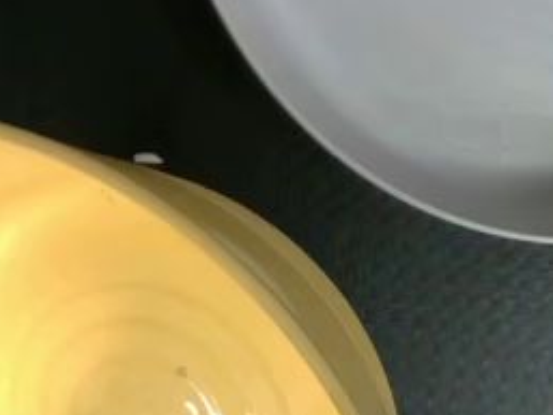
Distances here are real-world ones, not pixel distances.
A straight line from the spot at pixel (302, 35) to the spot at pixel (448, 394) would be 10.2 cm long.
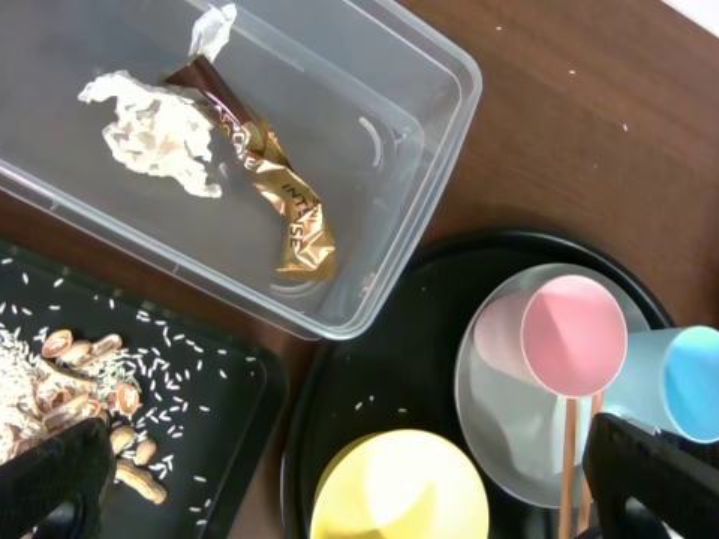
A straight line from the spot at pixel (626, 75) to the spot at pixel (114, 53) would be 44.4 cm long.
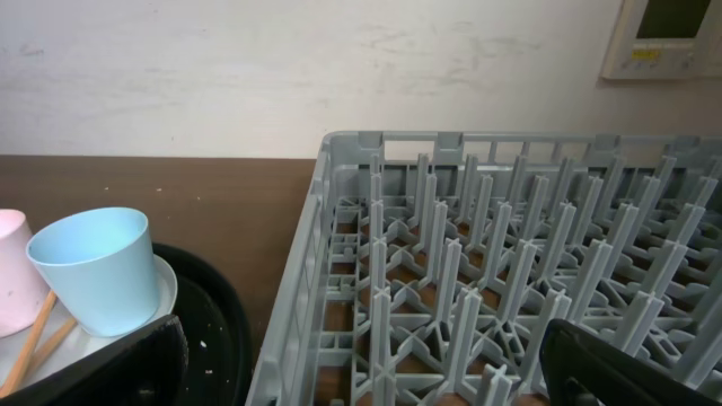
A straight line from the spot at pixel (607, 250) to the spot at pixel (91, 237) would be 40.2 cm long.
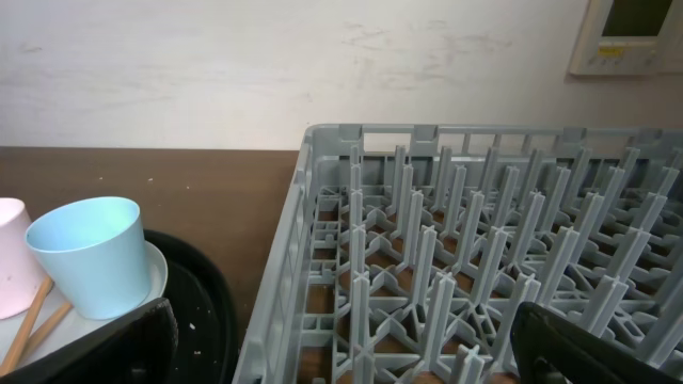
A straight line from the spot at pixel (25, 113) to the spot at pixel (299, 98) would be 50.3 cm long.
